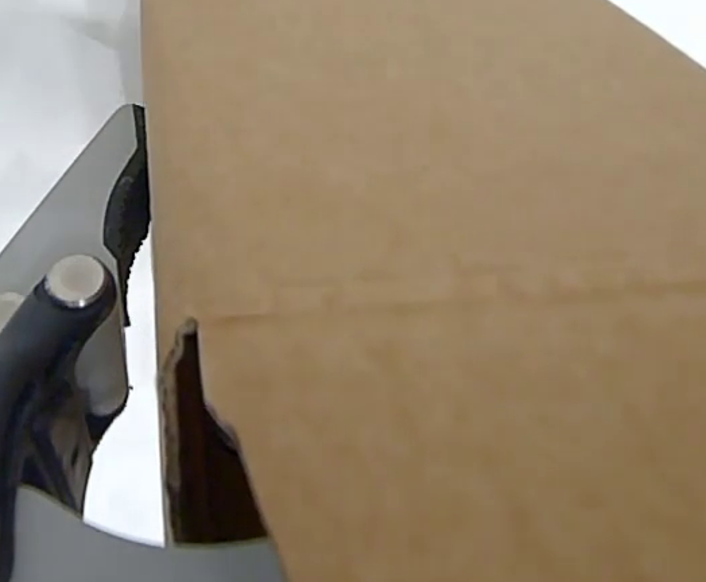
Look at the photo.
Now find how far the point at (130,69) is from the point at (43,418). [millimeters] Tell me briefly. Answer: Best guess: 94 millimeters.
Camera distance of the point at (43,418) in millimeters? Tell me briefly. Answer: About 78 millimeters.
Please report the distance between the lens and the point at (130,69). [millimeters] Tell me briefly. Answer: 142 millimeters or so.
